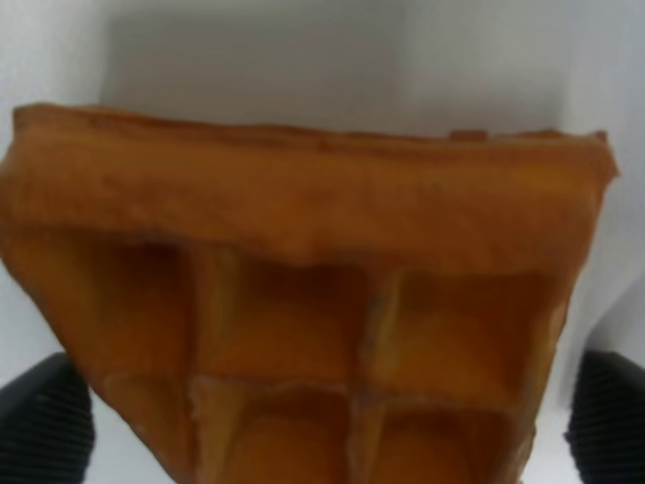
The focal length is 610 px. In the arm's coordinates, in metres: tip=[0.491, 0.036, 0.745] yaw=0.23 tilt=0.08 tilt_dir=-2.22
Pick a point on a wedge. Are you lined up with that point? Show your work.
Wedge: pixel (323, 429)
Where the gripper would land: (337, 395)
Offset right in the image ≈ -0.002 m
Offset up in the image ≈ 0.010 m, ignoring height (the point only appears below the landing spot because of the viewpoint)
Image right, in the arm's axes = (cos(yaw), sin(yaw)) = (cos(0.23), sin(0.23)) = (0.974, 0.228)
Image up, in the arm's axes = (-sin(yaw), cos(yaw)) = (-0.228, 0.974)
Move = offset right × image right + offset up × image up = -0.002 × (0.974, 0.228) + 0.010 × (-0.228, 0.974) = (-0.004, 0.009) m
Goal = tip + move = (0.491, 0.036) + (-0.004, 0.009) = (0.487, 0.045) m
Length of the move = √((-0.004)² + 0.009²) = 0.010 m
Lined up (within 0.02 m)? 0.010 < 0.02, so yes
